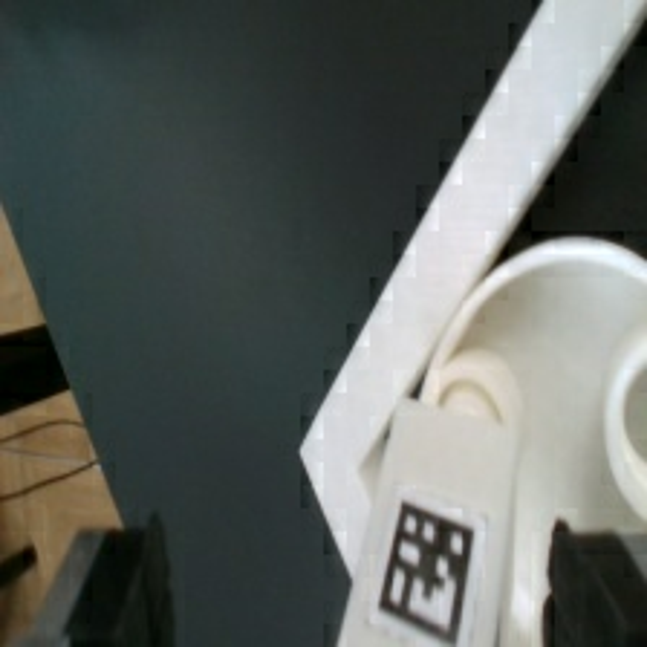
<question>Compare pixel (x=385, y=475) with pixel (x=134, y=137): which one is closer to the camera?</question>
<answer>pixel (x=385, y=475)</answer>
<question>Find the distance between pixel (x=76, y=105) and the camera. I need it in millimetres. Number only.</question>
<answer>295</answer>
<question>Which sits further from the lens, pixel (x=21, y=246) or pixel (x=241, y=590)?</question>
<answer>pixel (x=21, y=246)</answer>
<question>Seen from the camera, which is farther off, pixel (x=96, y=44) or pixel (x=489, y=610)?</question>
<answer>pixel (x=96, y=44)</answer>
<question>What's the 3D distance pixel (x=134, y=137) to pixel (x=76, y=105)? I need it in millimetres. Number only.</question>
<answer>56</answer>
